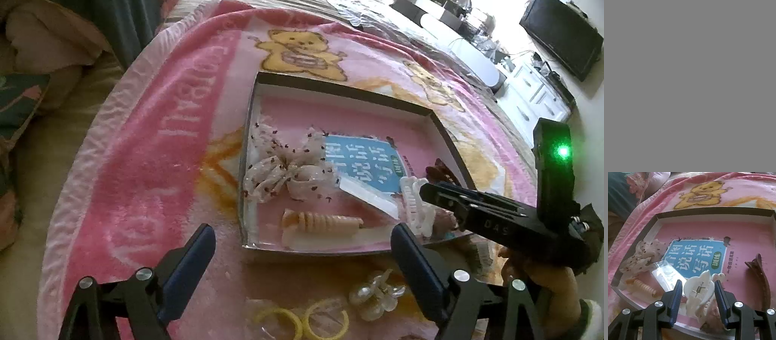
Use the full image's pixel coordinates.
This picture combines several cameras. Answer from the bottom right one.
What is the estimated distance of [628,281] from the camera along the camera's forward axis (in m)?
0.193

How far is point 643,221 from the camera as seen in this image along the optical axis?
36.9cm

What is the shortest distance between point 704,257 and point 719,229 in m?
0.077

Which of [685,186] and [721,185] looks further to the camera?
[685,186]

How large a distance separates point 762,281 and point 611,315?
0.305 meters

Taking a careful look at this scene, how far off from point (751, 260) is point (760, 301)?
0.067m

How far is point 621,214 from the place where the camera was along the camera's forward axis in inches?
14.00

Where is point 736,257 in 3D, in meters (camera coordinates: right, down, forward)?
(0.074, 0.002, 0.172)

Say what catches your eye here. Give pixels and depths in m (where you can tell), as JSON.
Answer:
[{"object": "clear plastic packet", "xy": [668, 276]}, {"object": "beige spiral hair clip", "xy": [645, 287], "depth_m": 0.179}, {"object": "shallow dark-rimmed box", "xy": [717, 210], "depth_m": 0.221}, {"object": "spotted cream scrunchie", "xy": [641, 256], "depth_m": 0.211}]

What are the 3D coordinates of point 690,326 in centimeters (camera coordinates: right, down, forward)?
(-0.3, 9.9, 13.4)

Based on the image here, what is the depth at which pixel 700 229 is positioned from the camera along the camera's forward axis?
242 mm

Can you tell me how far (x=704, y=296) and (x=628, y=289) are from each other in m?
0.180

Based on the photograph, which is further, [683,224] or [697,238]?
[683,224]

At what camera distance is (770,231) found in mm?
175

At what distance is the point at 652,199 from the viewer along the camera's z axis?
44.3cm

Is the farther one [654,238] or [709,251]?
[654,238]

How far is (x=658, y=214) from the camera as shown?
28.7cm

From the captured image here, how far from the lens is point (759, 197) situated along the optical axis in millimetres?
255
